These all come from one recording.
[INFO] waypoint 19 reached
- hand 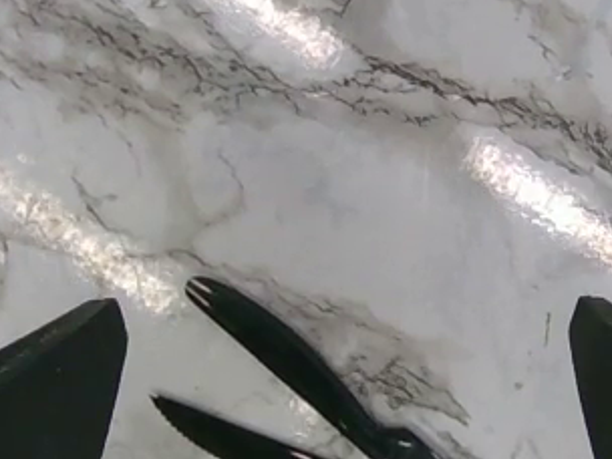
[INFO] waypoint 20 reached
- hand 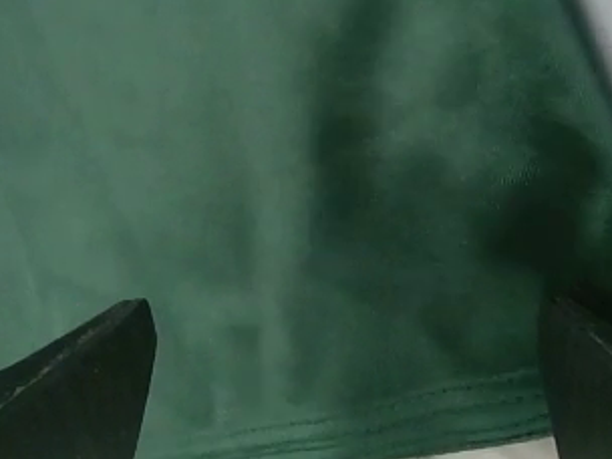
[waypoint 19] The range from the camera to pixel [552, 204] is 301 mm.
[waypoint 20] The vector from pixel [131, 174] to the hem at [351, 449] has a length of 88 mm.
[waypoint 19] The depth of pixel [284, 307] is 317 mm.
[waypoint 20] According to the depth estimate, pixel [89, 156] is 211 mm from the camera.
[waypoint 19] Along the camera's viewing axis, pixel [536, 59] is 298 mm out.
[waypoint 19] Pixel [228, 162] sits 316 mm from the camera.
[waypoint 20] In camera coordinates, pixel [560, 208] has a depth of 139 mm.
